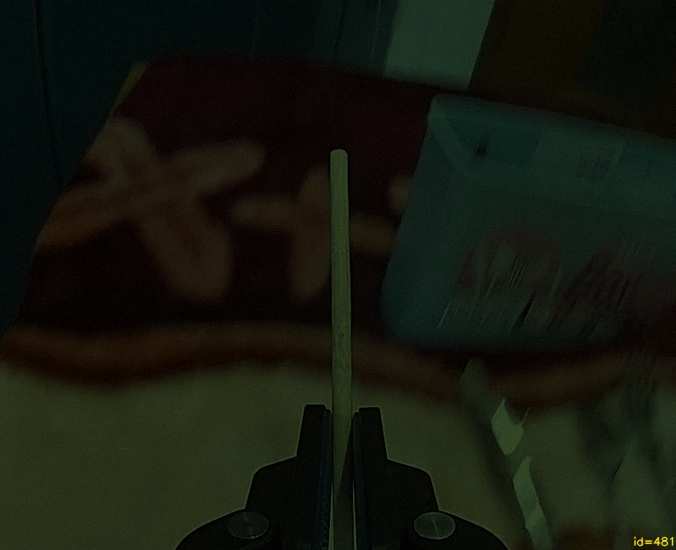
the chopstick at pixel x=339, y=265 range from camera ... 14.8cm
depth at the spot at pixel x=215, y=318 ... 26.2cm
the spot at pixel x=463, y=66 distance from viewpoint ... 155.6cm
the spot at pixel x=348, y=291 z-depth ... 14.5cm
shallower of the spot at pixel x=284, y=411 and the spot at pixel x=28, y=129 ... the spot at pixel x=284, y=411
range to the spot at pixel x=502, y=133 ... 25.6cm
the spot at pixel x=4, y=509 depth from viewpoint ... 17.1cm
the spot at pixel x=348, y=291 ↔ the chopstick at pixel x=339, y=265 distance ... 0.8cm
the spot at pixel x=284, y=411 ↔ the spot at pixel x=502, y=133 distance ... 17.5cm
